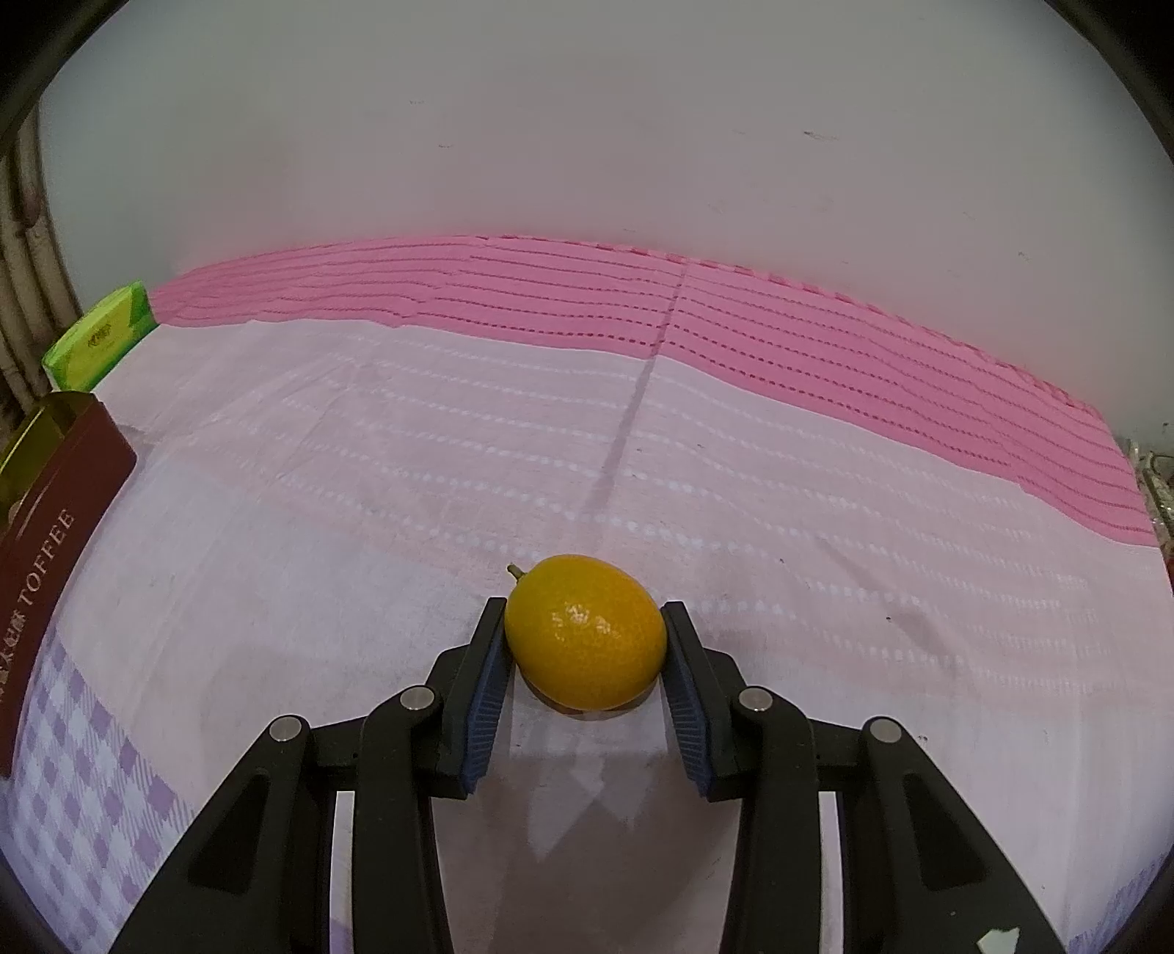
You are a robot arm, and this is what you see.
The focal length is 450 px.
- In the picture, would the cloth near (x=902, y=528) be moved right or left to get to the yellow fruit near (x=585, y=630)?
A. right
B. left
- B
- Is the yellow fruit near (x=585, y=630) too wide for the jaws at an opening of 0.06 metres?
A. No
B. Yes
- A
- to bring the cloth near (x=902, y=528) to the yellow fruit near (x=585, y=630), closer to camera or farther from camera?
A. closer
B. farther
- A
